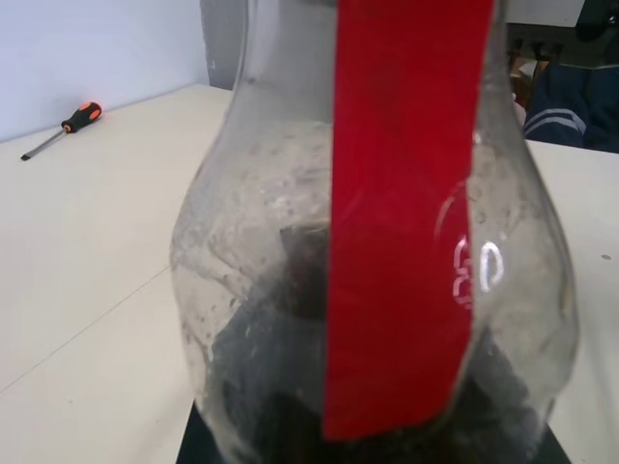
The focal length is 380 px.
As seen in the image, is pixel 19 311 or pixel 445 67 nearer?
pixel 445 67

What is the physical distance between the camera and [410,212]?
0.222ft

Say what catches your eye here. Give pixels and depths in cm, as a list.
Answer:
- red strip (407,213): 6.8 cm

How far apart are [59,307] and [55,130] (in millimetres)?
417

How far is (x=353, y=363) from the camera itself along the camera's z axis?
0.06m

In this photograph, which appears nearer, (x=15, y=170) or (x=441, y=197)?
(x=441, y=197)

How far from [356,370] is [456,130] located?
0.05 metres

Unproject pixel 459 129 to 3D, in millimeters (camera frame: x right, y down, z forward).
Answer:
(28, -20, 72)

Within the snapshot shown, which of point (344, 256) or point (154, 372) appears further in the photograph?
point (154, 372)

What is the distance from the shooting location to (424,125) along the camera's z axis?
0.07 metres

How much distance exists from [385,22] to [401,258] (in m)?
0.04

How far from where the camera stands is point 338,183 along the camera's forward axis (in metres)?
0.07

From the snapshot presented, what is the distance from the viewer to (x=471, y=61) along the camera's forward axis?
7.0 centimetres

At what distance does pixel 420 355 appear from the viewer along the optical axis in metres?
0.06

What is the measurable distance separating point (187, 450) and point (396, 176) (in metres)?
0.06

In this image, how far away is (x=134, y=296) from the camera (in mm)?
279

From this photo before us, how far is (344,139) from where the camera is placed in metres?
0.07

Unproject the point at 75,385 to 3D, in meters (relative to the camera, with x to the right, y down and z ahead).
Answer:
(-0.136, 0.088, 0.221)
